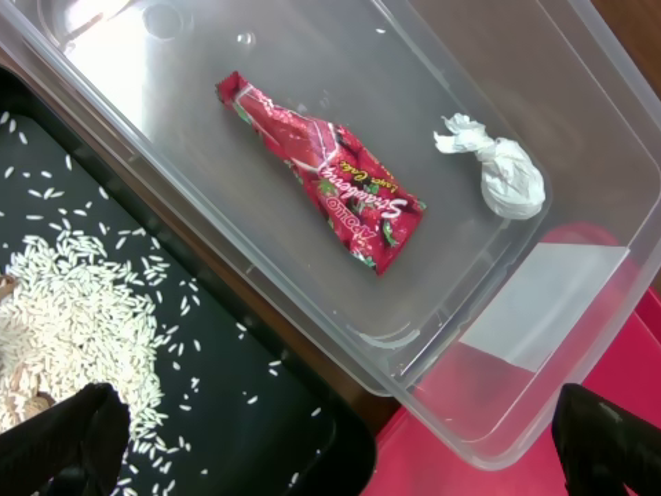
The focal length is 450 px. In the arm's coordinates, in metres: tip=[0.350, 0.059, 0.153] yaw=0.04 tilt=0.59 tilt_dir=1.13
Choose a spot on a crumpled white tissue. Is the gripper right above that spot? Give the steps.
Crumpled white tissue: at (506, 177)
Where the gripper would land: (253, 326)
Offset right in the picture ~ 0.145 m
Offset up in the picture ~ 0.088 m
Picture right, in the arm's axes = (cos(yaw), sin(yaw)) = (cos(0.04), sin(0.04)) = (0.999, 0.040)
Picture up, in the arm's axes = (-sin(yaw), cos(yaw)) = (-0.040, 0.999)
Move = offset right * picture right + offset up * picture up = 0.145 * (0.999, 0.040) + 0.088 * (-0.040, 0.999) = (0.141, 0.094) m
Target = tip + move = (0.350, 0.059) + (0.141, 0.094) = (0.491, 0.153) m
Distance to move = sqrt(0.141**2 + 0.094**2) = 0.169 m
Lined up (within 0.02 m)? 0.169 >= 0.02, so no
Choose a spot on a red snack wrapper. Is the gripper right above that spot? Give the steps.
Red snack wrapper: at (327, 172)
Where the gripper would land: (253, 326)
Offset right in the picture ~ 0.038 m
Offset up in the picture ~ 0.087 m
Picture right, in the arm's axes = (cos(yaw), sin(yaw)) = (cos(0.04), sin(0.04)) = (0.999, 0.040)
Picture up, in the arm's axes = (-sin(yaw), cos(yaw)) = (-0.040, 0.999)
Move = offset right * picture right + offset up * picture up = 0.038 * (0.999, 0.040) + 0.087 * (-0.040, 0.999) = (0.034, 0.088) m
Target = tip + move = (0.350, 0.059) + (0.034, 0.088) = (0.384, 0.147) m
Distance to move = sqrt(0.034**2 + 0.088**2) = 0.094 m
Lined up (within 0.02 m)? 0.094 >= 0.02, so no
